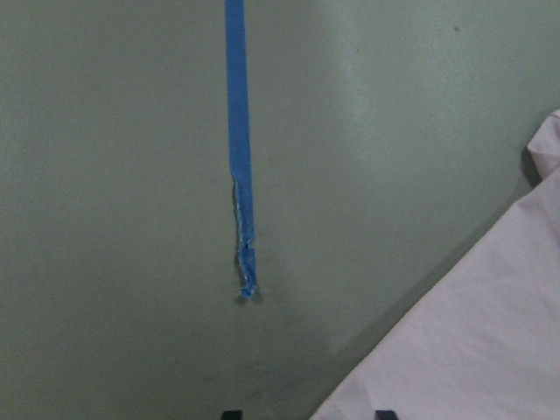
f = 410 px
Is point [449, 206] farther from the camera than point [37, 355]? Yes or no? Yes
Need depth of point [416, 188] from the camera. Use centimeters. 19.4
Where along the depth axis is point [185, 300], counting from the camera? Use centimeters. 17.0
